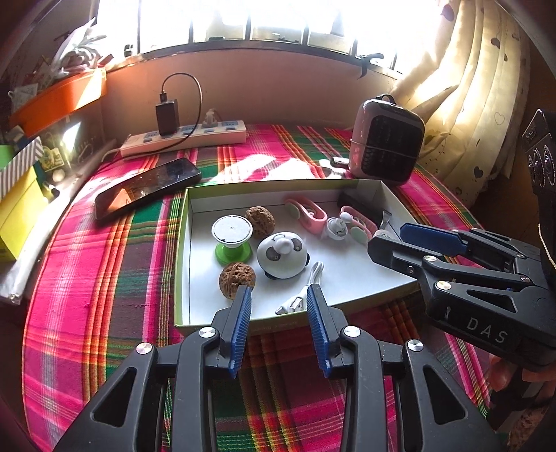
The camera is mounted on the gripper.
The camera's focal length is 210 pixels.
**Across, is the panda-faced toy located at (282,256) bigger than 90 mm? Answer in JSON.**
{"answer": false}

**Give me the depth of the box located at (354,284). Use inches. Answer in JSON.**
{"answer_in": 7.3}

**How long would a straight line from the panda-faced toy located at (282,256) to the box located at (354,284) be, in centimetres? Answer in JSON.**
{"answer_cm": 7.3}

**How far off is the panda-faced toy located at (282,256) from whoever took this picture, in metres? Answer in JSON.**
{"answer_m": 0.178}

